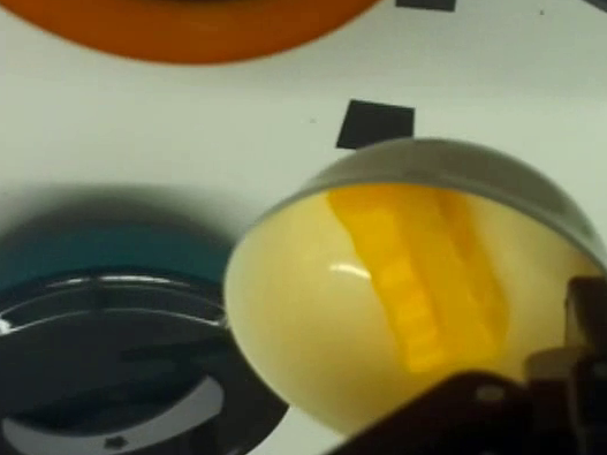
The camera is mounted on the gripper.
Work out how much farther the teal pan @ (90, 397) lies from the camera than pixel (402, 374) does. 8.4 cm
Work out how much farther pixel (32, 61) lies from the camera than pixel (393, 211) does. 6.1 cm
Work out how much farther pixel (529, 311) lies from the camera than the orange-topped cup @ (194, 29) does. 4.1 cm
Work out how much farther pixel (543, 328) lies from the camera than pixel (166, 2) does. 3.9 cm
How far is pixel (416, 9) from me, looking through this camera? 24.0 cm
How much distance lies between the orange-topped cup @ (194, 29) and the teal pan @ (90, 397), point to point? 16.5 cm
